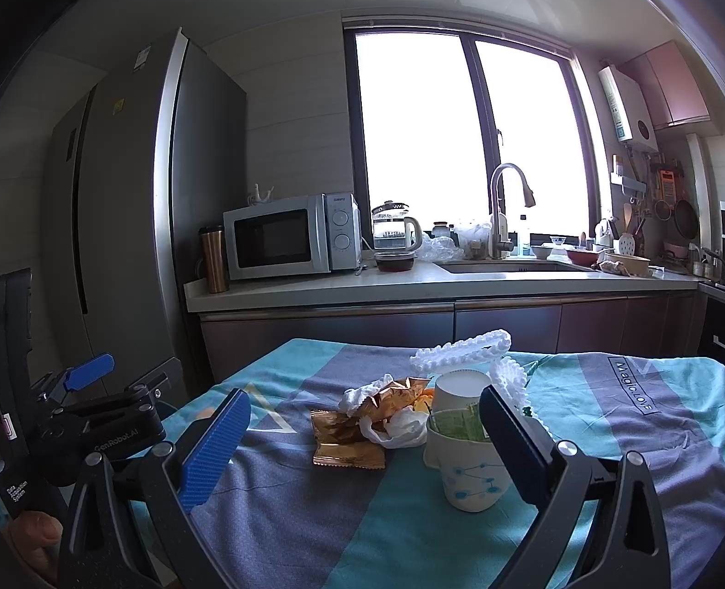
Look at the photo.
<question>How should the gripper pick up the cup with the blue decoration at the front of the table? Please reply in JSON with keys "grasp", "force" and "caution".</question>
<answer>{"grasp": "close the fingers around opposite sides of the cup's body, clear of the handle", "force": "gentle but firm", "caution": "keep it upright, since there is something green at its rim, and avoid knocking the items around it"}</answer>
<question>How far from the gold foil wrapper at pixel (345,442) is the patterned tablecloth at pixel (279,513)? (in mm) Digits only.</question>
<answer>99</answer>
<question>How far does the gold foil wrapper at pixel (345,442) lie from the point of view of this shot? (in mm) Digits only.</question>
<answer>249</answer>
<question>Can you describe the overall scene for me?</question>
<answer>This is a kitchen seen from behind a two-fingered gripper, with a table in front covered by a blue, teal and purple cloth. Cups and scrunched-up wrappers sit in the middle of the table. Behind it are a tall grey fridge, a counter with appliances and a sink, and a bright window.</answer>
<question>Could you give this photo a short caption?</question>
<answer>A robot gripper reaches toward a cloth-covered table holding cups and crumpled packaging in a home kitchen.</answer>
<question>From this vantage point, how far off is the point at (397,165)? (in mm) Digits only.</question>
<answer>1277</answer>
